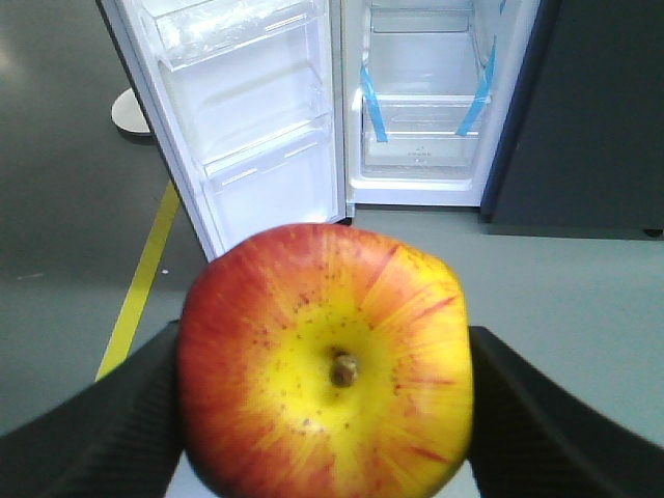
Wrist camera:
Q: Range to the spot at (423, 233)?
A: Somewhere near 1.385m.
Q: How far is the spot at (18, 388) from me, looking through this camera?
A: It's roughly 1.178m from the lens.
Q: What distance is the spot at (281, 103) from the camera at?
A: The camera is 0.976m from the spot at (281, 103).
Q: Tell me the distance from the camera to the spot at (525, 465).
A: Its depth is about 0.066m.
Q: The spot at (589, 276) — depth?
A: Its depth is about 1.280m.
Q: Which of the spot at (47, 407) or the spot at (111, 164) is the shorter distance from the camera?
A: Should be the spot at (47, 407).
